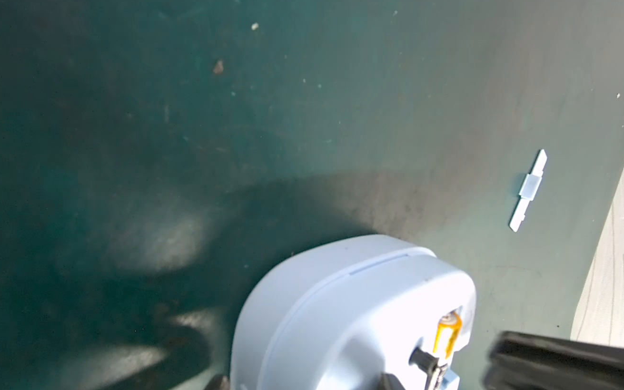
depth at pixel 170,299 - 84 mm
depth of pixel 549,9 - 186 mm
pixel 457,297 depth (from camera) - 108 mm
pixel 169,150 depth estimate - 77 mm
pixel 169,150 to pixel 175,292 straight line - 36 mm
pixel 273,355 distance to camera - 84 mm
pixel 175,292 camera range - 84 mm
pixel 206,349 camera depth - 94 mm
